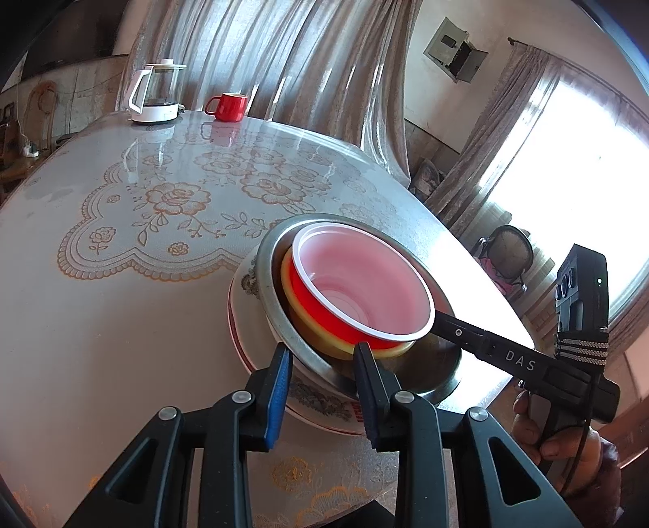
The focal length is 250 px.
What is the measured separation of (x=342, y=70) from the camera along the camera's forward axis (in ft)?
4.31

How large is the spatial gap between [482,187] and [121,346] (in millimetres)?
2685

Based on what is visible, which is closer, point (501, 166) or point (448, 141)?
point (501, 166)

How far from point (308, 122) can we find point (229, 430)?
77.14 inches

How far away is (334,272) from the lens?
0.677 feet

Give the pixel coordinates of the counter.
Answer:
(102, 325)

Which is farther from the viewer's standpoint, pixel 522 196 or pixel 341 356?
pixel 522 196

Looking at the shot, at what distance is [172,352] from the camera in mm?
152

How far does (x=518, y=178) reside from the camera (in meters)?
1.65

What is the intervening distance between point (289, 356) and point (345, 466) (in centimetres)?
10.8

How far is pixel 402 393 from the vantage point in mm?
78

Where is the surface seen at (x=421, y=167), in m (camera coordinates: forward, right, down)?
(2.451, 1.128, -1.326)

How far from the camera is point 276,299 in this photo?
128 millimetres

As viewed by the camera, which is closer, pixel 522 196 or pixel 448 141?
pixel 522 196

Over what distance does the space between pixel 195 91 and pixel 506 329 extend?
2.03m

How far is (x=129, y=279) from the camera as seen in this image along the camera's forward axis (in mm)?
171

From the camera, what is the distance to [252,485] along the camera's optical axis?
0.11m

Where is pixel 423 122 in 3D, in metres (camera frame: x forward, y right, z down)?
(2.111, 1.094, -1.745)
